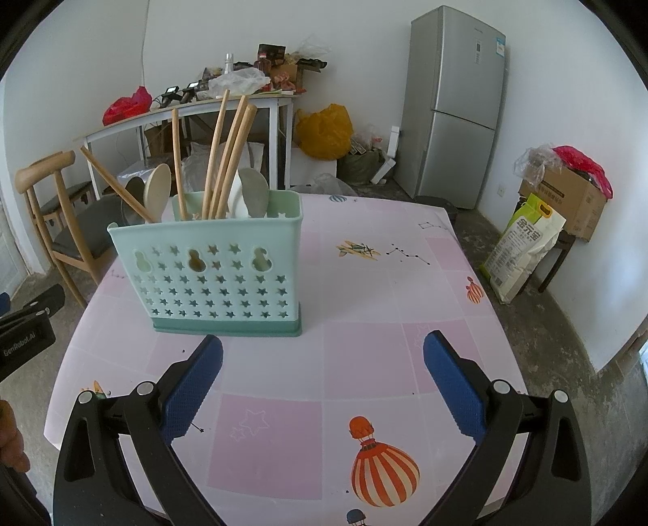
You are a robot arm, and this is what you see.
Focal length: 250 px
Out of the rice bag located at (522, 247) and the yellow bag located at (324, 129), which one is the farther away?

yellow bag

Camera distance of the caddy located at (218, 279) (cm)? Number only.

21

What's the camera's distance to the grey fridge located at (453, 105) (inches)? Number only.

50

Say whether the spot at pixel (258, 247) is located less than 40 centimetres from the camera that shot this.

Yes.

